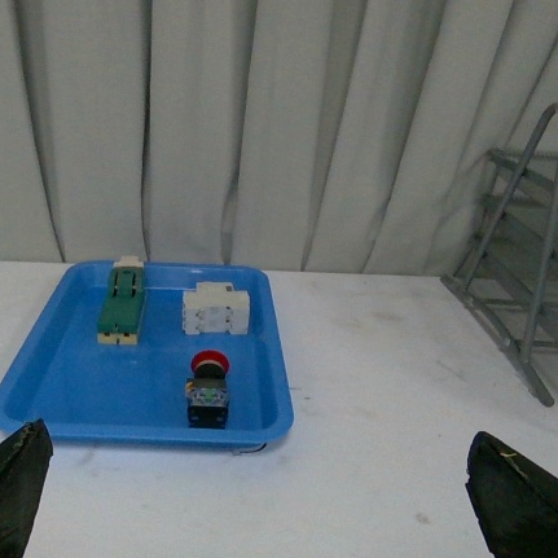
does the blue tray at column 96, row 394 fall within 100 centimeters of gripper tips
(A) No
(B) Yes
(B)
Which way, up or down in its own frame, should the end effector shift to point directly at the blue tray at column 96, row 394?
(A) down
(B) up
(A)
